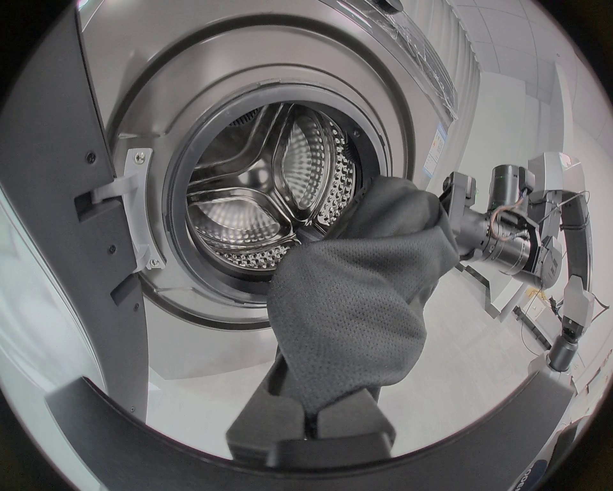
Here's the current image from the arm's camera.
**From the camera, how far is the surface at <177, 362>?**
approximately 24.7 cm

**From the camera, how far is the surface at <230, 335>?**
approximately 26.9 cm

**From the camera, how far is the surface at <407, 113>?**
approximately 18.3 cm

